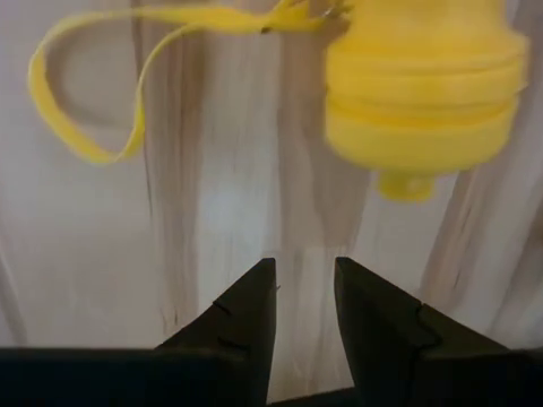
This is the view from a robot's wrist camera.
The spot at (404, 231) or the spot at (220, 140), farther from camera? the spot at (404, 231)
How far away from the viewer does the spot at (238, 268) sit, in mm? approx. 156 millimeters
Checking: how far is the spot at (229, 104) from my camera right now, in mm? approx. 122 millimeters
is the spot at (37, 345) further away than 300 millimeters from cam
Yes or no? no
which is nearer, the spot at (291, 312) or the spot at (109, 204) the spot at (109, 204)
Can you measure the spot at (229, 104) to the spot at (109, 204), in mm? approx. 54 millimeters
